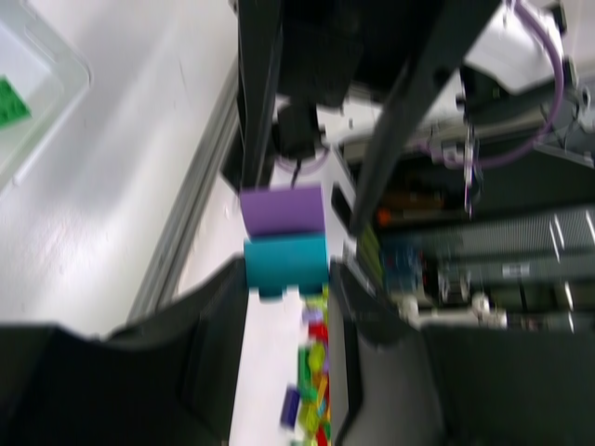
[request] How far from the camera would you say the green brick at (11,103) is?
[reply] 28.5 centimetres
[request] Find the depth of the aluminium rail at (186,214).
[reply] 47.9 centimetres
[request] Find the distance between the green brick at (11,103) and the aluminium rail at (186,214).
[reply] 22.5 centimetres
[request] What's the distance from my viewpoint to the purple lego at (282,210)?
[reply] 14.3 centimetres
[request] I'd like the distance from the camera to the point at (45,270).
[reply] 31.5 centimetres
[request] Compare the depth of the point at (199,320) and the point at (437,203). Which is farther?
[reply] the point at (437,203)
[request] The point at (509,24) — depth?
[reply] 31.9 centimetres
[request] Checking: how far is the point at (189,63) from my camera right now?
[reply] 52.2 centimetres
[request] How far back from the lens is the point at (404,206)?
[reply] 418.1 centimetres
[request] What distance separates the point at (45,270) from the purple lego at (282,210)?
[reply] 27.8 centimetres
